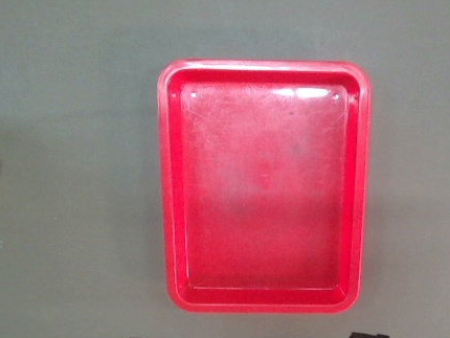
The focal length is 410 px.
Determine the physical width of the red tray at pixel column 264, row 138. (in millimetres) 264mm.
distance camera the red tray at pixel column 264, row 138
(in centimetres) 54cm.
